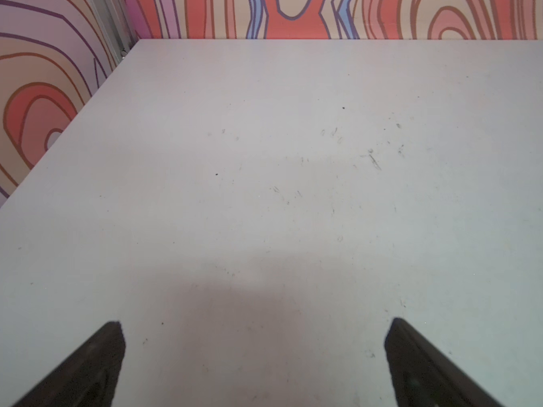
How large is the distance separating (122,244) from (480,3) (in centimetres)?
48.4

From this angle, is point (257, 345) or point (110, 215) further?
point (110, 215)

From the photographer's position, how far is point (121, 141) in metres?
0.25

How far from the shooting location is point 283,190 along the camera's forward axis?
0.22 metres

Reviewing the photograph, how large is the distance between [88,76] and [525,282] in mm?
505

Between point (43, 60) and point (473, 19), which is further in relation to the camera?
point (473, 19)

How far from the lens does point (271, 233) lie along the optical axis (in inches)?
7.69

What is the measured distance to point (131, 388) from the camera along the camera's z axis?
0.14m

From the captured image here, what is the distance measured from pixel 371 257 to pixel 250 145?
13.3cm

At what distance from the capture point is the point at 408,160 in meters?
0.23

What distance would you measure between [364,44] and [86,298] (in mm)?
384

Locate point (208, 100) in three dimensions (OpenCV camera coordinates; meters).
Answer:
(-0.070, -0.106, 0.286)

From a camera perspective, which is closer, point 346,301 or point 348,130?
point 346,301

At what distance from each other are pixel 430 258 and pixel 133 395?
0.19 meters

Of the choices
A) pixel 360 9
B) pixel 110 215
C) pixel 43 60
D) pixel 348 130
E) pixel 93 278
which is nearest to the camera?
pixel 93 278

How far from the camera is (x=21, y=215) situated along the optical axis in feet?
0.67

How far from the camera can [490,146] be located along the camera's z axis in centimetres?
24.1

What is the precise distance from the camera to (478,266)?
0.600ft

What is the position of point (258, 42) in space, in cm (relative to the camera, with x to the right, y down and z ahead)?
(-1.9, -20.6, 35.5)

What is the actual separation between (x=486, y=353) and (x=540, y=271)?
0.07 m

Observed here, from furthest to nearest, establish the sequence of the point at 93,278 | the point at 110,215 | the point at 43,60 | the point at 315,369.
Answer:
the point at 43,60
the point at 110,215
the point at 93,278
the point at 315,369

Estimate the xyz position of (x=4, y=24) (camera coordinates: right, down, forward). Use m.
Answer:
(-0.277, -0.173, 0.245)

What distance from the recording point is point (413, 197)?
212 mm
